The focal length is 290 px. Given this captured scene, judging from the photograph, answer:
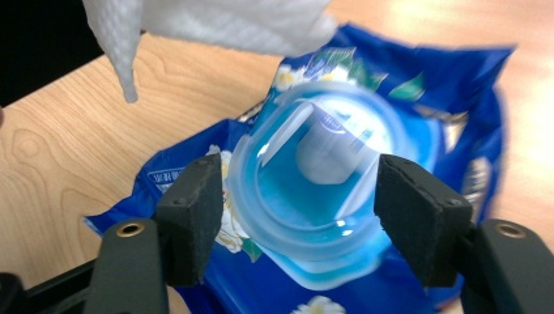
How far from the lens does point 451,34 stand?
0.241m

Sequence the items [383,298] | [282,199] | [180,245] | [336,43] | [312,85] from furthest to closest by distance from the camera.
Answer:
[336,43], [312,85], [282,199], [383,298], [180,245]

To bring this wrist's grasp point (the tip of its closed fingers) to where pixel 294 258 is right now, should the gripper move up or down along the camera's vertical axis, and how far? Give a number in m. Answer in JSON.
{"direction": "down", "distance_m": 0.036}

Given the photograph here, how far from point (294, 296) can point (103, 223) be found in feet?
0.358

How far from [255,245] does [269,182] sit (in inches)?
1.14

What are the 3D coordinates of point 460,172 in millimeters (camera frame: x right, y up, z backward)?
(83, -7, -126)

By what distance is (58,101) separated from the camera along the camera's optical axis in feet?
0.844

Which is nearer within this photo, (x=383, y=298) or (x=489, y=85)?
(x=383, y=298)

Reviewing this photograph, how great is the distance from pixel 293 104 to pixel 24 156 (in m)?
0.212

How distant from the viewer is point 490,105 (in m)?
0.138

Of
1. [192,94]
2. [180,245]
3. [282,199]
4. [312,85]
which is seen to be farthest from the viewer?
[192,94]

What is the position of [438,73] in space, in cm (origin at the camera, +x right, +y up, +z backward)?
(9.5, 4.8, -16.5)

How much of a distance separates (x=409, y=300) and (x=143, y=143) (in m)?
0.187

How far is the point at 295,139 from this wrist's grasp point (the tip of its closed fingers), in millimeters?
34

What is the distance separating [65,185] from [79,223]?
3.8 cm

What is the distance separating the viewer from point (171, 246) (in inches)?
2.62

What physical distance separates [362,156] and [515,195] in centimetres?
8.4

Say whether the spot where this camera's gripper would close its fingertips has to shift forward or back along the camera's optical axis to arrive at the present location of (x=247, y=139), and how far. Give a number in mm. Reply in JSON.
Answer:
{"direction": "forward", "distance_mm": 34}

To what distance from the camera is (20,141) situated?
227 millimetres

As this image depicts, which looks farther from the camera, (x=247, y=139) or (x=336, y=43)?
(x=336, y=43)

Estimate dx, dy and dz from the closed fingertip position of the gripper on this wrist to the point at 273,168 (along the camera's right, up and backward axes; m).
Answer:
(-0.010, 0.001, -0.025)

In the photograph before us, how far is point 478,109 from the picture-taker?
141mm

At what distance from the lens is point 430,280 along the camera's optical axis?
0.218 ft

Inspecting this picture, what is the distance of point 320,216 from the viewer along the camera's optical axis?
0.125 meters

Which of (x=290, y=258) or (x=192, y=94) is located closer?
(x=290, y=258)

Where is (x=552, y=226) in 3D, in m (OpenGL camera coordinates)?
(0.128, -0.033, -0.131)

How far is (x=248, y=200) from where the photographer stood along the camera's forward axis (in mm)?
131
